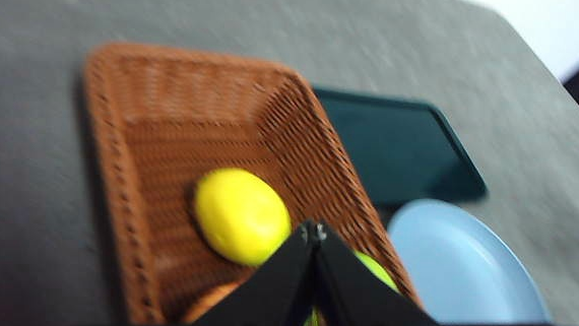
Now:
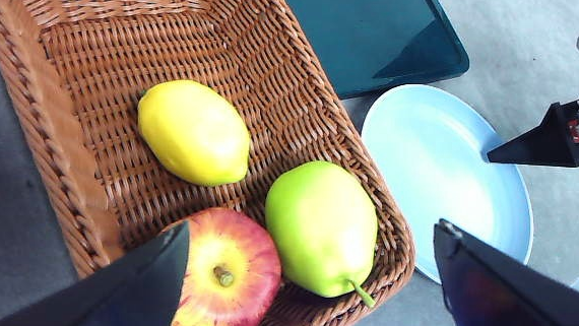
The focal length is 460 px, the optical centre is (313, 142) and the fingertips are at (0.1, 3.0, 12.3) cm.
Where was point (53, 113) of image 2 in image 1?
[133, 182]
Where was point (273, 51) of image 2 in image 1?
[314, 158]
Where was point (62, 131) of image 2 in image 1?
[136, 199]
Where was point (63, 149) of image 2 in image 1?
[137, 211]
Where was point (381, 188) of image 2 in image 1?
[407, 285]
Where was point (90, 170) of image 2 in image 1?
[147, 240]
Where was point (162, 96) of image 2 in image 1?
[220, 181]
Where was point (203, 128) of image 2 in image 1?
[253, 209]
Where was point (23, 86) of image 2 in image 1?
[115, 157]
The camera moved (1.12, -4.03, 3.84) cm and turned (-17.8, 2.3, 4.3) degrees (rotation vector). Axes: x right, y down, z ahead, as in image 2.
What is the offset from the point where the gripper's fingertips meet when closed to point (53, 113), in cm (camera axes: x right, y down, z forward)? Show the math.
Match in image 1: (133, 182)
Lens distortion: small
With the camera's turn undone = (133, 182) rotated by (17.8, -2.3, -4.3) degrees = (106, 52)
Shift in y = 52 - 113 = -61 px
Pixels from centre = 52 - 142 = -90 px
Depth = (focal length * move down - pixels from centre * move ahead) / shift = (460 * (-4.03) - (-90) * 3.84) / (-61) = (-1853.8 - (-345.6)) / (-61) = -1508.2 / (-61) = 24.7 cm
Right of the camera = (x - centre x) * depth / focal length = (53 - 313) * 24.7 / 460 = -14.0 cm
Down from the camera = (y - centre y) * depth / focal length = (113 - 142) * 24.7 / 460 = -1.6 cm
From the fingertips = (right, down, depth) - fingertips = (-14.0, -1.6, 24.7) - (0.1, 3.0, 12.3) = (-14.1, -4.6, 12.4) cm
Between the fingers? no
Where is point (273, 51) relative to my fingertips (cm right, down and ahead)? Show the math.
Match in image 1: (314, 158)
Lens distortion: small
With the camera's turn undone = (314, 158) rotated by (17.8, -2.3, -4.3) degrees = (291, 12)
Shift in y = 12 - 51 = -39 px
Pixels from centre = 12 - 142 = -130 px
Depth = (focal length * move down - pixels from centre * move ahead) / shift = (460 * (-4.03) - (-130) * 3.84) / (-39) = (-1853.8 - (-499.2)) / (-39) = -1354.6 / (-39) = 34.7 cm
Right of the camera = (x - centre x) * depth / focal length = (273 - 313) * 34.7 / 460 = -3.0 cm
Down from the camera = (y - centre y) * depth / focal length = (51 - 142) * 34.7 / 460 = -6.9 cm
From the fingertips = (right, down, depth) - fingertips = (-3.0, -6.9, 34.7) - (0.1, 3.0, 12.3) = (-3.1, -9.9, 22.4) cm
Between the fingers? no
